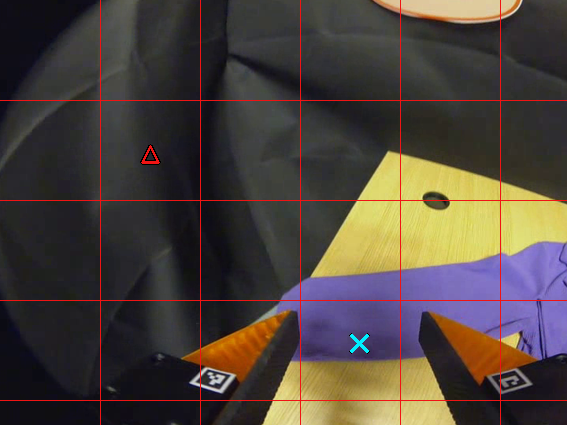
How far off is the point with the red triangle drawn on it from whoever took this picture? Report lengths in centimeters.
53.5cm.
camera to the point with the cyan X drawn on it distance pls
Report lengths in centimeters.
25.4cm.
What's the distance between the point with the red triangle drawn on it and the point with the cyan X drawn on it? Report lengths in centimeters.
59.7cm.
